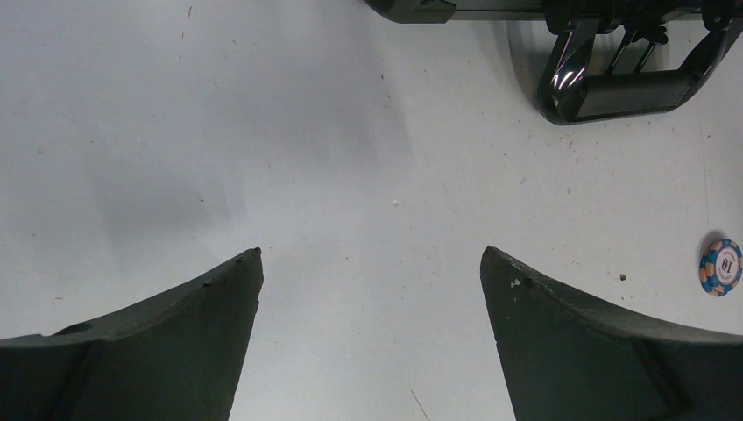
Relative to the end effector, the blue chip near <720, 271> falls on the right.
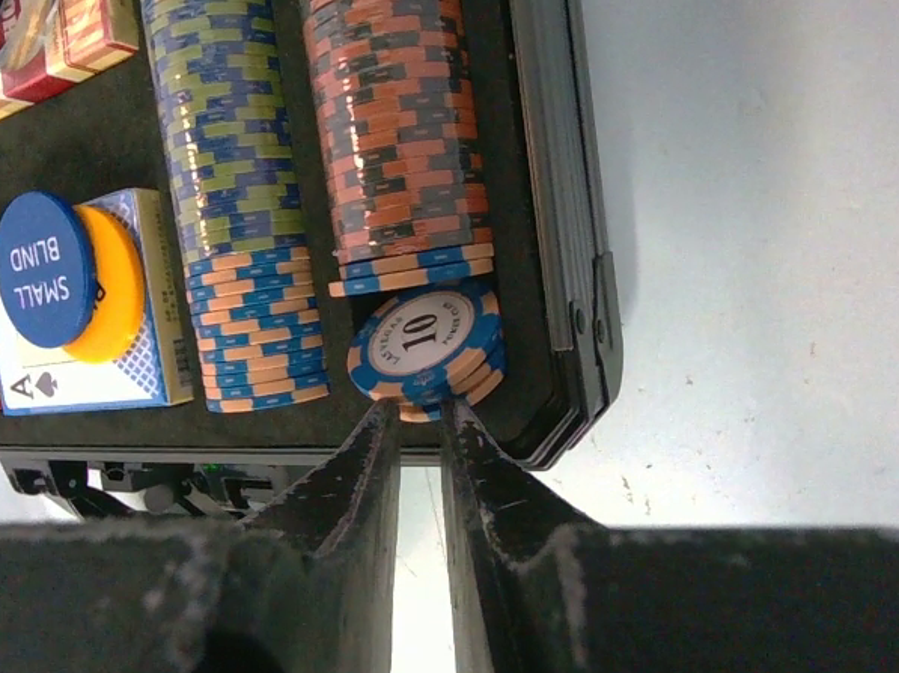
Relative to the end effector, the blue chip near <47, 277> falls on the left.
